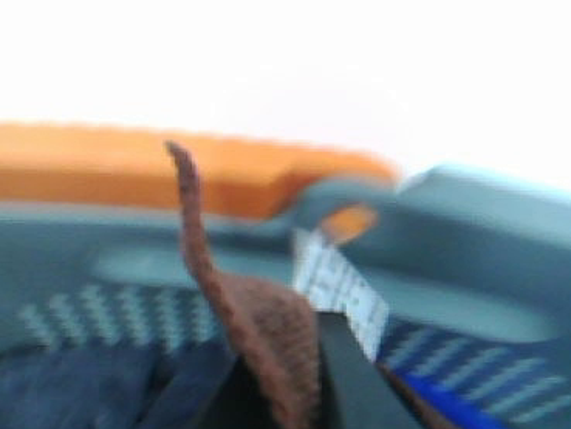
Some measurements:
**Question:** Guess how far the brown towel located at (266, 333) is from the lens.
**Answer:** That's 10.8 cm.

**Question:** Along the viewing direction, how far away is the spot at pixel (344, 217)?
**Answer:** About 15.6 cm.

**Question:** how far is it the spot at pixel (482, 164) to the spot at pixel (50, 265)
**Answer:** It's about 22.7 cm.

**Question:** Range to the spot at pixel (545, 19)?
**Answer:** Maybe 38.7 cm.

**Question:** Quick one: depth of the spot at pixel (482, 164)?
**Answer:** Approximately 35.8 cm.

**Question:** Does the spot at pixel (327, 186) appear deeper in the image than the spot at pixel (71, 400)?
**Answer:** No.

